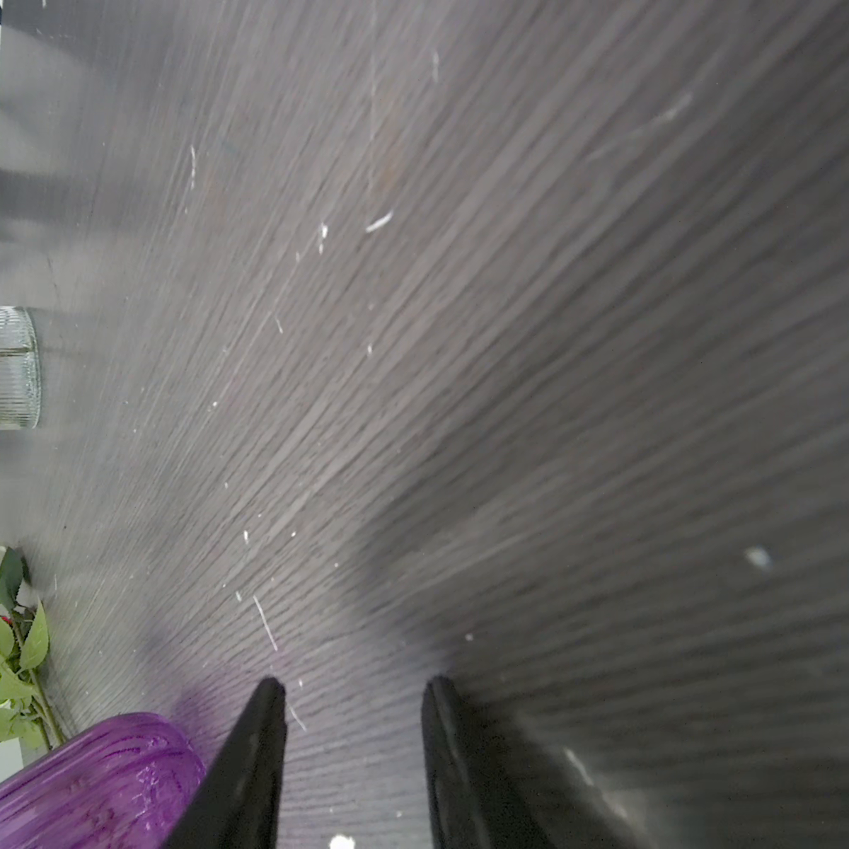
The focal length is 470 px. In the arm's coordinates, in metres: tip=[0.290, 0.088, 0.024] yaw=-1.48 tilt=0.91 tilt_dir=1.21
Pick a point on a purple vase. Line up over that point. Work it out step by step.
Purple vase: at (107, 791)
Going straight down, the gripper lands at: (406, 670)
Error right in the image ≈ -0.107 m
Error up in the image ≈ -0.078 m
Image right, in the arm's axes = (cos(yaw), sin(yaw)) = (cos(-1.48), sin(-1.48)) = (0.091, -0.996)
Image up, in the arm's axes = (-sin(yaw), cos(yaw)) = (0.996, 0.091)
Move = error right × image right + error up × image up = -0.107 × (0.091, -0.996) + (-0.078) × (0.996, 0.091) = (-0.087, 0.099) m
Target = tip + move = (0.290, 0.088) + (-0.087, 0.099) = (0.203, 0.187) m
Length of the move = √((-0.087)² + 0.099²) = 0.132 m
Lined up before the move (within 0.02 m)? 0.132 ≥ 0.02, so no
